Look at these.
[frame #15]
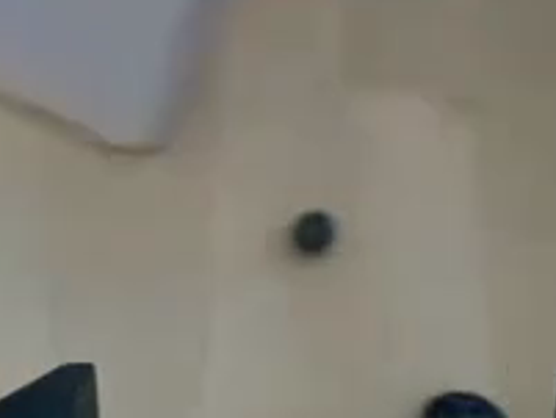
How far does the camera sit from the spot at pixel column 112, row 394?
around 28.0 cm

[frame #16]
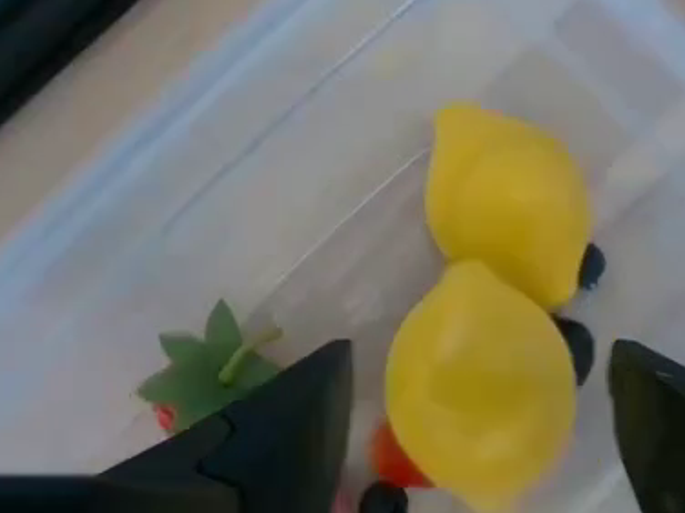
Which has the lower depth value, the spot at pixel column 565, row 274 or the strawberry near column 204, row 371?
the spot at pixel column 565, row 274

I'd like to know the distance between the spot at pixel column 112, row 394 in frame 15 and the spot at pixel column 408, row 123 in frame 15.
around 14.3 cm

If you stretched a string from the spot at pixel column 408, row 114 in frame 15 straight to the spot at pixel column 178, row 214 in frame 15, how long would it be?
around 9.3 cm

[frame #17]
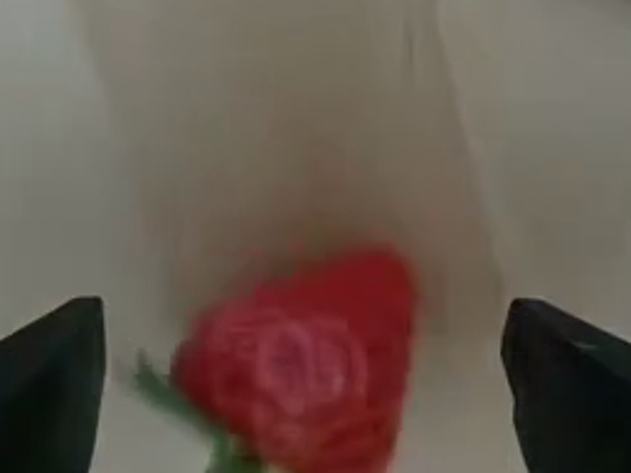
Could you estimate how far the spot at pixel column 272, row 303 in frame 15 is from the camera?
around 29.7 cm

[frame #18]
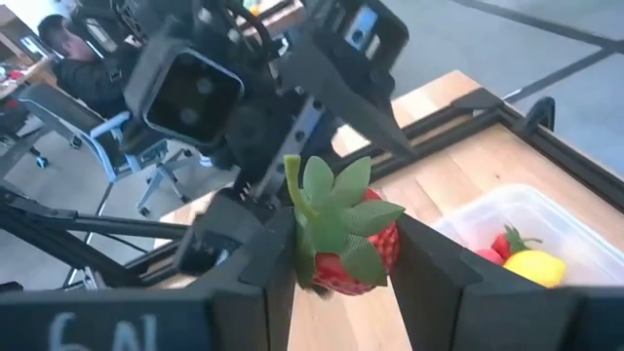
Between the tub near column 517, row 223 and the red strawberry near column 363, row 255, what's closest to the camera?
the red strawberry

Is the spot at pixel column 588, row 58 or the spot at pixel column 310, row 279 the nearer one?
the spot at pixel column 310, row 279

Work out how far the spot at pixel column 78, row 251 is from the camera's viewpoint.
around 51.0 cm

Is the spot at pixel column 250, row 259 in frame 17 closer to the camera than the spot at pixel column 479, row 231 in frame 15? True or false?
true

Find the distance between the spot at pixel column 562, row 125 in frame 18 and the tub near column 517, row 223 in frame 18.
around 142.0 cm

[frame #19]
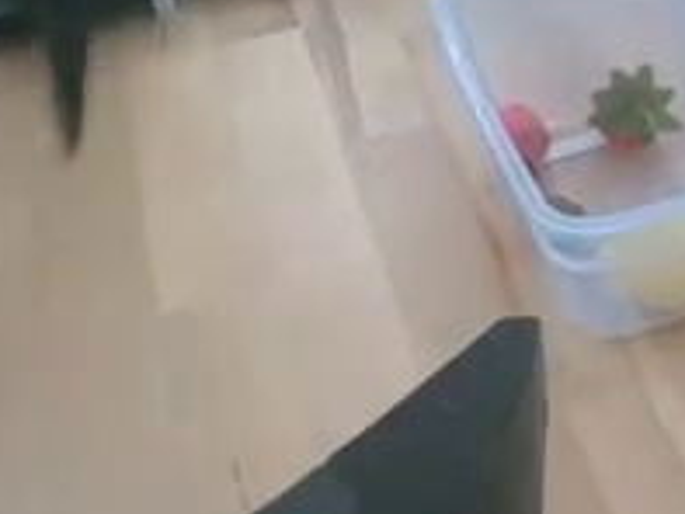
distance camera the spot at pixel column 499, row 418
around 8.3 cm

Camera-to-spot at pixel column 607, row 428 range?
around 42.3 cm

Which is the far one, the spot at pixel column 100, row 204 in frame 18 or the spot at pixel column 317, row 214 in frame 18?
the spot at pixel column 100, row 204 in frame 18

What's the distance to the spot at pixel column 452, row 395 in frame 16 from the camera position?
around 12.5 cm

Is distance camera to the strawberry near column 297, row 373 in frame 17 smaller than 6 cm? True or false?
false

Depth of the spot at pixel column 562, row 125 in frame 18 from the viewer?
around 141.7 cm

